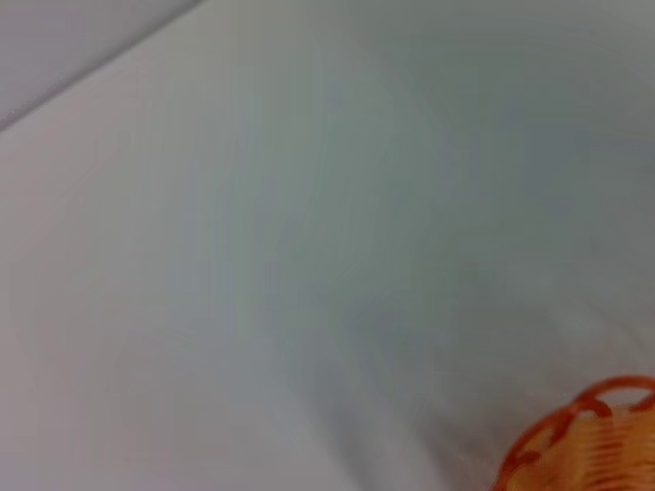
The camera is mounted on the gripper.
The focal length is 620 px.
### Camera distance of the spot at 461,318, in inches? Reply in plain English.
It's 9.9 inches away.

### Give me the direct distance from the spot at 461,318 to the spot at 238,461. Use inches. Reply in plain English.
Straight line: 4.0 inches.

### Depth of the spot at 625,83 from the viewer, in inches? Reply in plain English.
About 11.3 inches.

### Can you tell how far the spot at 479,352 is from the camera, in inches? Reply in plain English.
Around 9.6 inches.

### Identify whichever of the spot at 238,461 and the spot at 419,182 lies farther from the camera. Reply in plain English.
The spot at 419,182 is further away.

